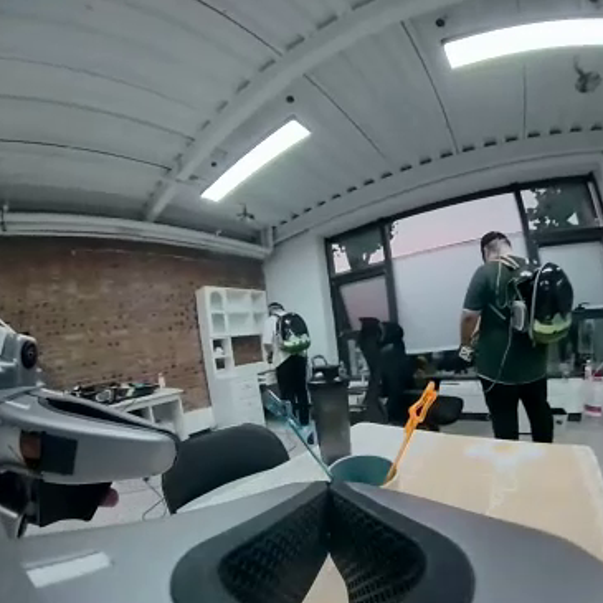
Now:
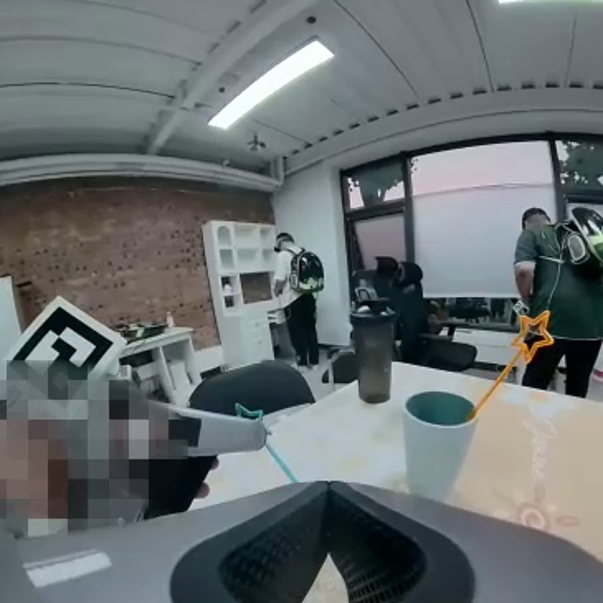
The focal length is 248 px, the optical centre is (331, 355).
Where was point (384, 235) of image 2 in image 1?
[367, 297]
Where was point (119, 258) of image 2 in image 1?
[115, 318]
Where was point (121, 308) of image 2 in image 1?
[114, 366]
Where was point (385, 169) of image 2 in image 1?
[366, 235]
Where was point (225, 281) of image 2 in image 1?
[217, 344]
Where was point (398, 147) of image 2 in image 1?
[377, 214]
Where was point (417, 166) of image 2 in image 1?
[396, 230]
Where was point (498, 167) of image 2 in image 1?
[469, 224]
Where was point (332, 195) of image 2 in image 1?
[318, 262]
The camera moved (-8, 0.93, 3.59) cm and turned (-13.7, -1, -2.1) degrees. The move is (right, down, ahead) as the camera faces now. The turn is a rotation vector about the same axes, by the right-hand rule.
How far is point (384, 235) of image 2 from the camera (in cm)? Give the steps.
Same point in image 1: (367, 297)
Lens distortion: too large to triangulate
Estimated depth ≈ 299.9 cm
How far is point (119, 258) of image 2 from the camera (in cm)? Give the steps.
Same point in image 1: (115, 318)
Lens distortion: too large to triangulate
Estimated depth ≈ 201.2 cm
